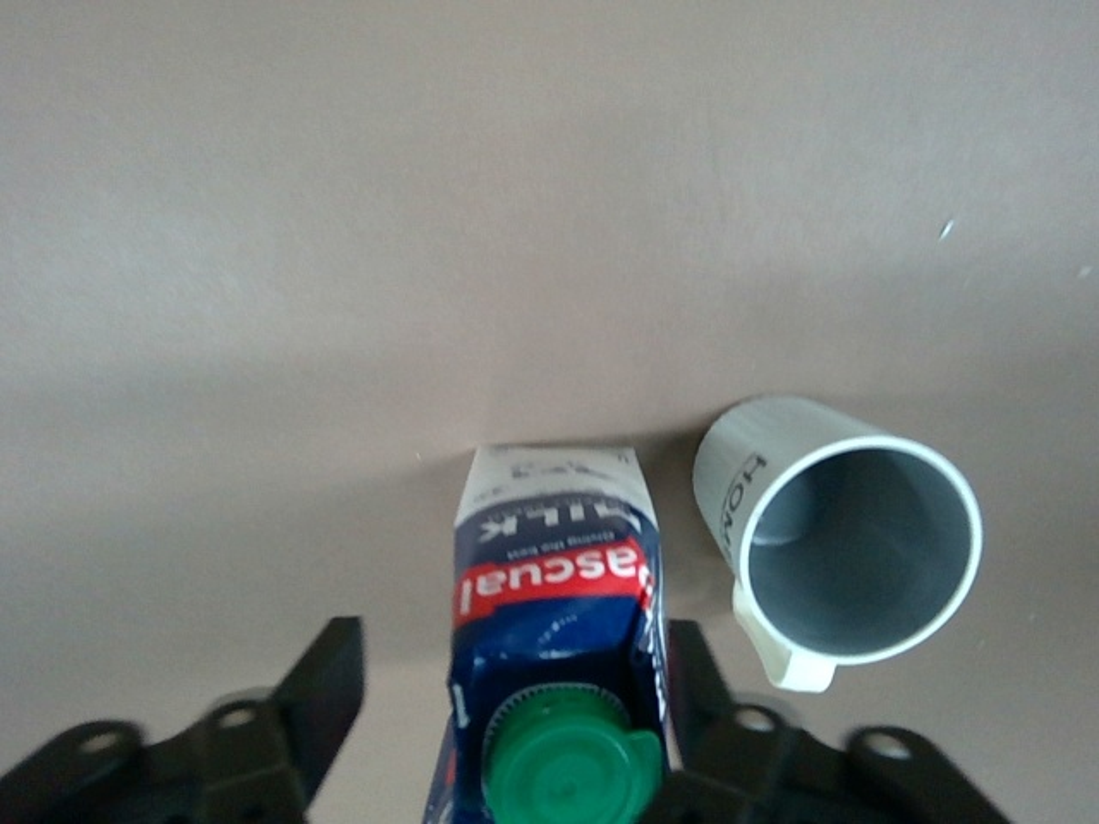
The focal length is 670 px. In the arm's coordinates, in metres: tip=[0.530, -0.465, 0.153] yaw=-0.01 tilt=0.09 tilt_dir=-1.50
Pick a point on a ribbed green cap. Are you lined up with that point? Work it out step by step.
Ribbed green cap: at (567, 763)
Where the gripper would land: (513, 670)
Gap right in the picture ≈ 0.012 m
Gap up in the picture ≈ 0.005 m, after correcting for the viewing angle (in raw pixels, the point is below the landing spot)
Picture right, in the arm's axes = (cos(yaw), sin(yaw)) = (cos(-0.01), sin(-0.01)) = (1.000, -0.010)
Picture up, in the arm's axes = (-sin(yaw), cos(yaw)) = (0.010, 1.000)
Move = gap right × picture right + gap up × picture up = 0.012 × (1.000, -0.010) + 0.005 × (0.010, 1.000) = (0.012, 0.005) m
Target = tip + move = (0.530, -0.465) + (0.012, 0.005) = (0.542, -0.460) m
Length of the move = √(0.012² + 0.005²) = 0.013 m
Lined up (within 0.02 m)? 0.013 < 0.02, so yes
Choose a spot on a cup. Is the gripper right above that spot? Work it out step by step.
Cup: at (845, 524)
Where the gripper would land: (513, 670)
Gap right in the picture ≈ 0.143 m
Gap up in the picture ≈ -0.013 m, after correcting for the viewing angle (in raw pixels, the point is above the landing spot)
Picture right, in the arm's axes = (cos(yaw), sin(yaw)) = (cos(-0.01), sin(-0.01)) = (1.000, -0.010)
Picture up, in the arm's axes = (-sin(yaw), cos(yaw)) = (0.010, 1.000)
Move = gap right × picture right + gap up × picture up = 0.143 × (1.000, -0.010) + (-0.013) × (0.010, 1.000) = (0.143, -0.014) m
Target = tip + move = (0.530, -0.465) + (0.143, -0.014) = (0.673, -0.479) m
Length of the move = √(0.143² + (-0.014)²) = 0.144 m
Lined up (within 0.02 m)? 0.144 ≥ 0.02, so no
